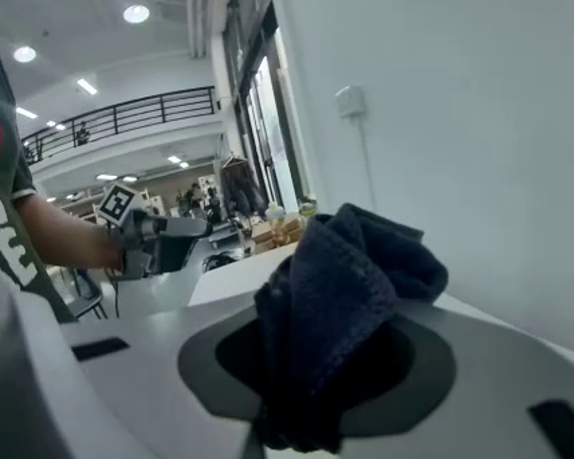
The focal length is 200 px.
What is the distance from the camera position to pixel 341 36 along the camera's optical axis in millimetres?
446

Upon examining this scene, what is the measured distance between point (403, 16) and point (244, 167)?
3.183 metres

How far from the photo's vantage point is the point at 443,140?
0.321 metres

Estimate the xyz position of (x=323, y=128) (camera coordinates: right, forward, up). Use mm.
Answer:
(142, 736, 408)

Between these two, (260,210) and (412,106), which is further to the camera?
(260,210)

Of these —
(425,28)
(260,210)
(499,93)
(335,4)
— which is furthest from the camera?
(260,210)

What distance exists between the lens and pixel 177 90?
3.732 meters

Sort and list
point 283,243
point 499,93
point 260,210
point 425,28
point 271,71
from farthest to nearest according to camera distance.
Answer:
point 260,210 > point 271,71 > point 283,243 > point 425,28 > point 499,93

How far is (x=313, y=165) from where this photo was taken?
0.874 meters

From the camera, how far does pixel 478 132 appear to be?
0.799 ft

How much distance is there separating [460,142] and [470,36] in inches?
8.45

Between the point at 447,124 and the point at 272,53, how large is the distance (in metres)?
1.984

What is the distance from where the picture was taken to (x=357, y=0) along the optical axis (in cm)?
32.0

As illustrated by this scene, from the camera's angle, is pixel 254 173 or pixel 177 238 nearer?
pixel 177 238

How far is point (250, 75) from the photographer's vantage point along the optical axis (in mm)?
2257

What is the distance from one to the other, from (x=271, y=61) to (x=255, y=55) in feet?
1.810

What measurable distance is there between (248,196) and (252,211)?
0.244 metres

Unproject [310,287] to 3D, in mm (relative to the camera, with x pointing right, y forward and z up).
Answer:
(9, 80, -23)

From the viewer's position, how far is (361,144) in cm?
57.4

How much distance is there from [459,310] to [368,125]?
0.535 meters

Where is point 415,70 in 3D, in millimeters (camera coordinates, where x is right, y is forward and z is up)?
(280, 302, 349)

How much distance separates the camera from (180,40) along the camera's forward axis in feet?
10.399

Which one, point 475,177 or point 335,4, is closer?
point 475,177
